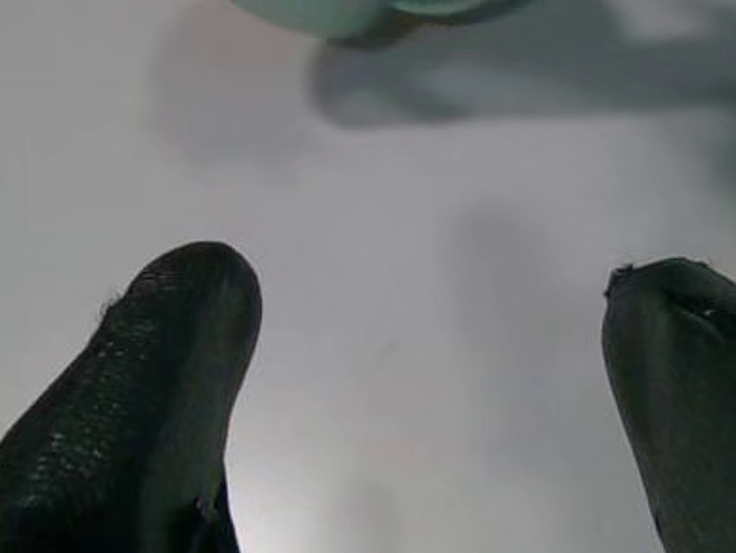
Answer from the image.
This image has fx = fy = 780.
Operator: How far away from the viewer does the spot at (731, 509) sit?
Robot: Approximately 2.9 inches.
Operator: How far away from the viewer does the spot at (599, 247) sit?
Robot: Approximately 8.6 inches.
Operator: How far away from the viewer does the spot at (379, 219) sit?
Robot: Approximately 9.7 inches.
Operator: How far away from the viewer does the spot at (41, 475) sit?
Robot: Approximately 2.4 inches.
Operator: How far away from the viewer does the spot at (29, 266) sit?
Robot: Approximately 10.7 inches.
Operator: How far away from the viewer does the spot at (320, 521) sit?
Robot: Approximately 7.5 inches.
